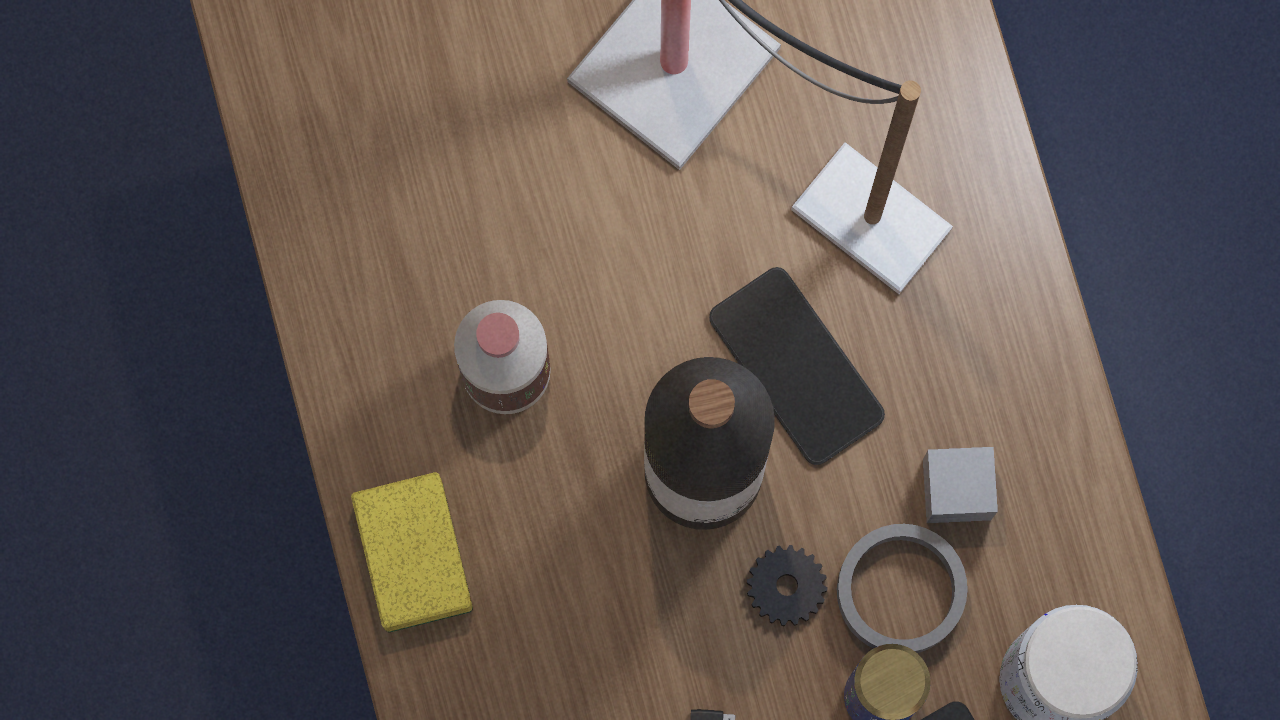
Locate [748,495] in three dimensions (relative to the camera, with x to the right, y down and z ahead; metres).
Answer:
(0.077, 0.096, 2.426)

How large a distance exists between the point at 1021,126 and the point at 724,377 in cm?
42.7

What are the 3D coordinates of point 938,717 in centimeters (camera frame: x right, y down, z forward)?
(21.8, 26.1, 248.9)

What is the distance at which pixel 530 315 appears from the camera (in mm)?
2440

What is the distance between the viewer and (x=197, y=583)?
3342 mm

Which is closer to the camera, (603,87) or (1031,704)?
(1031,704)

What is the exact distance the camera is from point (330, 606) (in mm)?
3338

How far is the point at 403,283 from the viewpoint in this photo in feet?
8.382

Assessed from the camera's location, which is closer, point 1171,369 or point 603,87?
point 603,87

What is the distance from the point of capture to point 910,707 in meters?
2.365

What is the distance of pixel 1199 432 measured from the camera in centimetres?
336.7

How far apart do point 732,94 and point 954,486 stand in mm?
343

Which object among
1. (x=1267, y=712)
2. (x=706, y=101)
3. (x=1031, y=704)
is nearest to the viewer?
(x=1031, y=704)

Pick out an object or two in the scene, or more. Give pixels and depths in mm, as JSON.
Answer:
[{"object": "sponge", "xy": [411, 552], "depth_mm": 2481}]

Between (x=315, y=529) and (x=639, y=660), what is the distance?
0.906 meters

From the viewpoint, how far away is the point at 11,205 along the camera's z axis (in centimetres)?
340.9

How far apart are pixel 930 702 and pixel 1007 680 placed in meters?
0.077

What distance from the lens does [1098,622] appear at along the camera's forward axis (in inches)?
92.80
